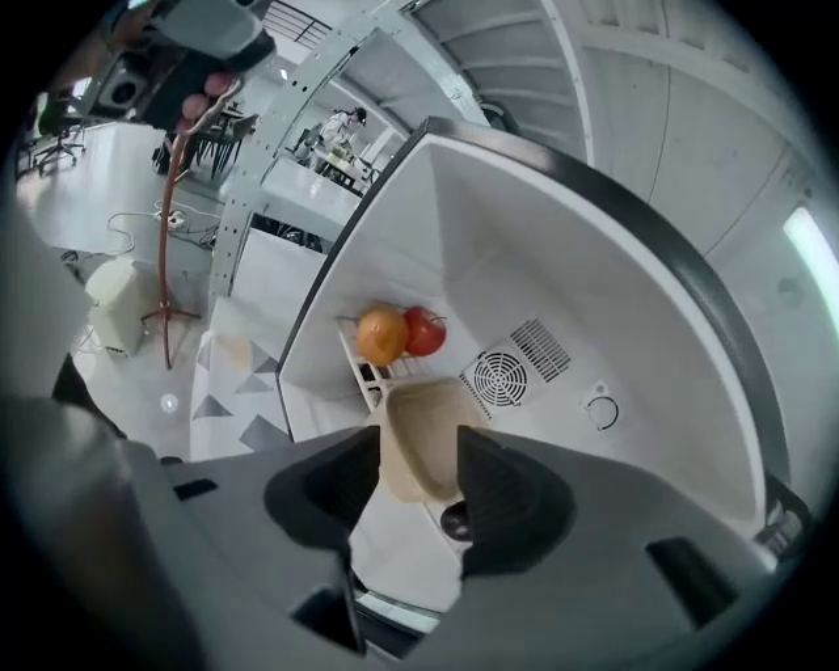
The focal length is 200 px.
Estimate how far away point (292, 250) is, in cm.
84.3
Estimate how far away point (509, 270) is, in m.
0.28
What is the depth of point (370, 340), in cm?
22.6
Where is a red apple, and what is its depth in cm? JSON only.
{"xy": [422, 332], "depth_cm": 29.4}
